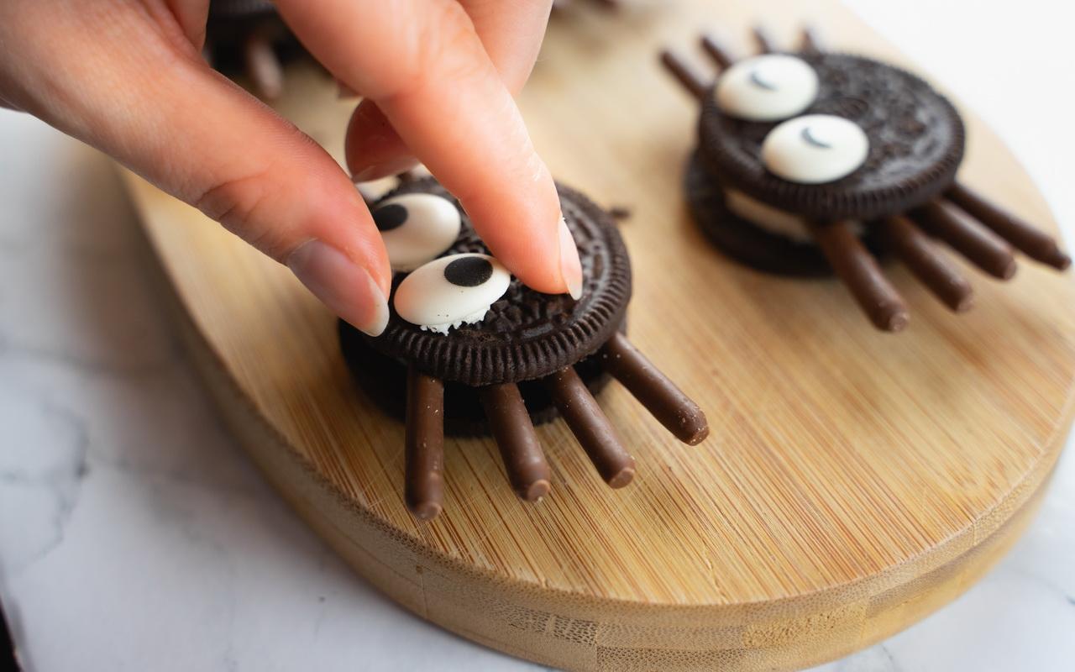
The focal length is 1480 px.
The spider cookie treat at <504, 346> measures 6 cm across.
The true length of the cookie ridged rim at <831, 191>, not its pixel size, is 5 cm.
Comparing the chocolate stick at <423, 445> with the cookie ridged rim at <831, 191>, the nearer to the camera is the chocolate stick.
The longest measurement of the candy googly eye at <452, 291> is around 2 cm.
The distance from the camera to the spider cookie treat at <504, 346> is 23 cm.
